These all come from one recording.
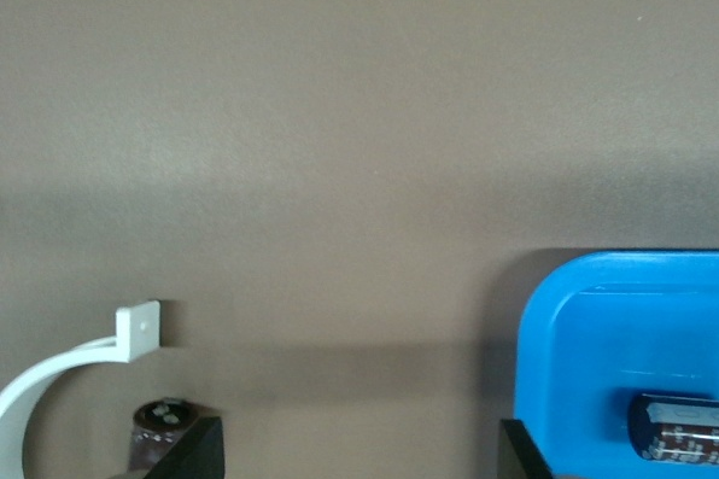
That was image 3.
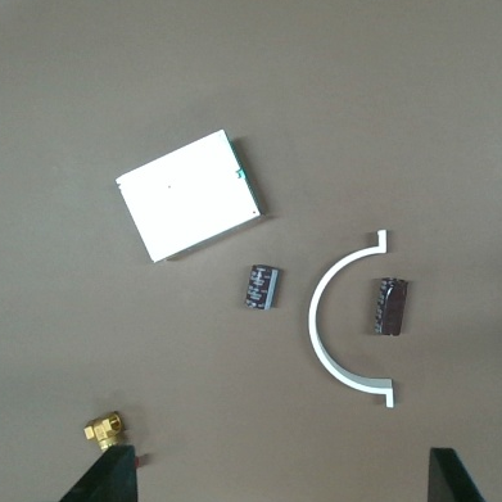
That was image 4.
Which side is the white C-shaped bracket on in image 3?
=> Left
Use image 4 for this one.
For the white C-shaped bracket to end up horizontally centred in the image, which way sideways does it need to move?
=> Left
